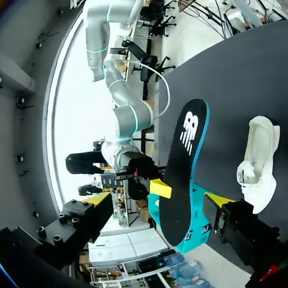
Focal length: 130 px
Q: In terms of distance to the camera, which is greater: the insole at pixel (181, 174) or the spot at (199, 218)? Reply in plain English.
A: The spot at (199, 218), I'd say.
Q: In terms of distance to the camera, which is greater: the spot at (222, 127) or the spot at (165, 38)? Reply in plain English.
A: The spot at (165, 38), I'd say.
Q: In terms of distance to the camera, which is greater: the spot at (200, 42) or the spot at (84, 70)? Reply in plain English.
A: The spot at (84, 70), I'd say.
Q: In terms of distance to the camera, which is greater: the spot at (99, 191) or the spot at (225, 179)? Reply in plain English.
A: The spot at (99, 191), I'd say.
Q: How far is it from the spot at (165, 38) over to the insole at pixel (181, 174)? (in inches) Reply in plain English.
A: Roughly 135.2in in a straight line.
